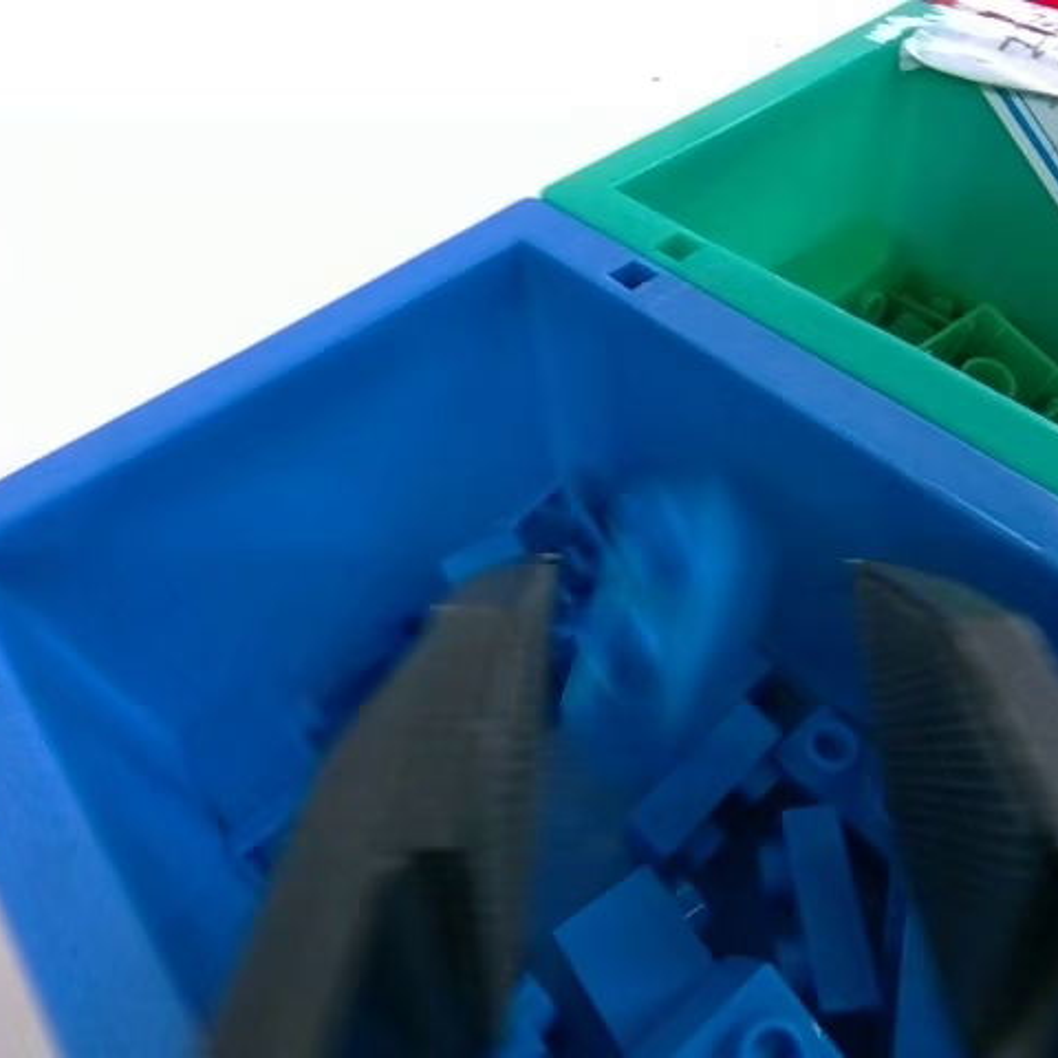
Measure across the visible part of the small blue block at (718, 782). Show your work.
True size: about 3.3 cm
Endpoints: (647, 858), (773, 726)
Size in pixels = sqrt((773 - 647)^2 + (858 - 726)^2) = 182 px
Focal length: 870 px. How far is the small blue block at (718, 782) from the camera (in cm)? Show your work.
Depth = focal length * true size / size in pixels = 870 * 3.3 / 182 = 15.8 cm
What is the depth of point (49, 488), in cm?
12.8
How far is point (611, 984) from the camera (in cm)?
13.0
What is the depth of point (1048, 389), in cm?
22.1
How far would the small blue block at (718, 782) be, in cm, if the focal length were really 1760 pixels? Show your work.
Depth = focal length * true size / size in pixels = 1760 * 3.3 / 182 = 31.9 cm
